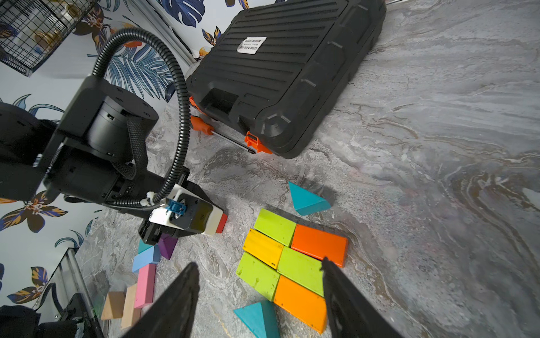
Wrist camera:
Estimate depth: the pink block near (147, 271). Answer in millimetres. A rough figure will do. Number only. 346
Estimate depth: the light blue block near (308, 203). Answer in millimetres. A rough figure will do. Number only. 231
Estimate depth: the purple block near (167, 243). Answer in millimetres. A rough figure will do. Number only. 349
